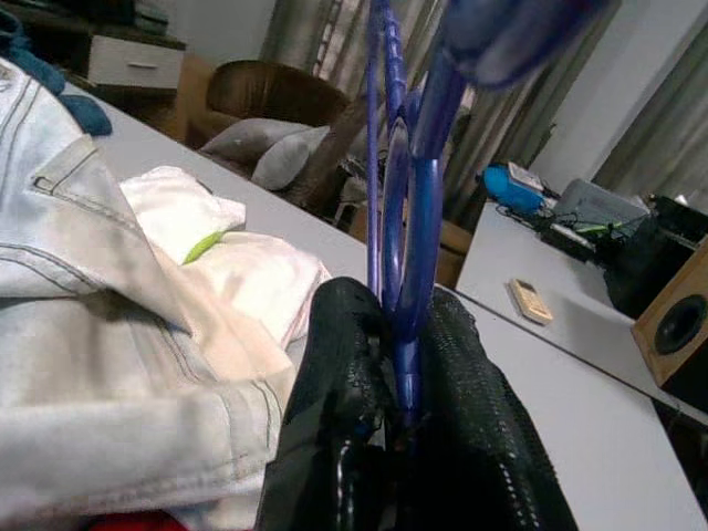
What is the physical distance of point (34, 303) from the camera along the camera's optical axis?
0.201 metres

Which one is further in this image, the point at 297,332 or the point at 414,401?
the point at 297,332

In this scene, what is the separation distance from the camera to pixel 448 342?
0.233 ft

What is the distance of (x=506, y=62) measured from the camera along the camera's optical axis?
1.83 inches

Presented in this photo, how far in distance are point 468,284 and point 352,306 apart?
0.694m

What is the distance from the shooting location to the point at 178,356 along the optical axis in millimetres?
237

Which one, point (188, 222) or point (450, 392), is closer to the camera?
point (450, 392)

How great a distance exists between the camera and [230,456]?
7.38 inches

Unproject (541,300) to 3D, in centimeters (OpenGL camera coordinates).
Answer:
(32.5, -7.0, -75.9)

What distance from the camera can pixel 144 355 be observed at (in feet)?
0.732

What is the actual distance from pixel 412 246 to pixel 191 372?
0.665 ft

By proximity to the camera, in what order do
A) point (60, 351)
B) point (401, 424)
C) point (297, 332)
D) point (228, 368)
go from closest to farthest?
point (401, 424)
point (60, 351)
point (228, 368)
point (297, 332)

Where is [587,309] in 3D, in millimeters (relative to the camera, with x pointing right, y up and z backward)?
(452, -95, -846)

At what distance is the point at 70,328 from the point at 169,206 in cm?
35.4

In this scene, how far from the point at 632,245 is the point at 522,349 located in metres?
0.572

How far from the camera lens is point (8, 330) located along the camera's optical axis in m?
0.189

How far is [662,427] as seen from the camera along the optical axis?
57.6 cm

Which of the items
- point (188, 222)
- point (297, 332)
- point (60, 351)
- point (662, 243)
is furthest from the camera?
point (662, 243)

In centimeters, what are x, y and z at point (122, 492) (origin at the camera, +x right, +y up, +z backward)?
(-8.9, -9.0, -17.1)

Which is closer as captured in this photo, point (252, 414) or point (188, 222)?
point (252, 414)

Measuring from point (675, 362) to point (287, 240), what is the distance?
0.611m

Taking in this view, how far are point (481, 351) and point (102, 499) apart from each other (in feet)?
0.557

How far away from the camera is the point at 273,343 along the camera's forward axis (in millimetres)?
344
